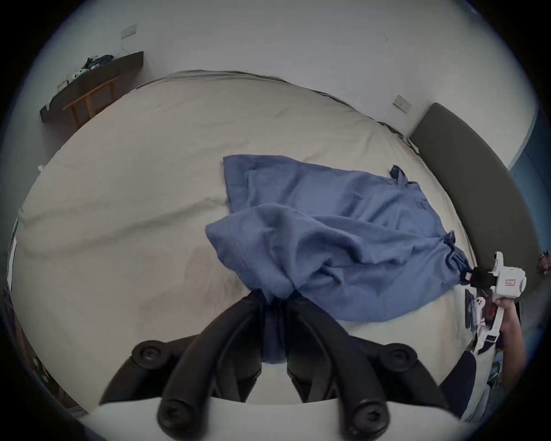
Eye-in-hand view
Q: Could you tell me how far apart the point at (370,142) and the point at (357,221) really are?
A) 31.1 cm
B) 87.5 cm
C) 52.2 cm
D) 18.6 cm
A: C
Q: what is distance between the point at (347,220) and the point at (199,285)
A) 40.7 cm
B) 21.3 cm
A: B
Q: So which is further, the point at (347,220) or the point at (275,134)?
A) the point at (347,220)
B) the point at (275,134)
A: B
Q: How far is the point at (275,134) located from the point at (389,300)?
A) 69.7 cm
B) 116.9 cm
C) 41.6 cm
A: C
Q: When you look at this photo, can you tell me which of the two, the point at (389,300) or the point at (228,150), is positioned farther away from the camera that took it?
A) the point at (389,300)
B) the point at (228,150)
A: B
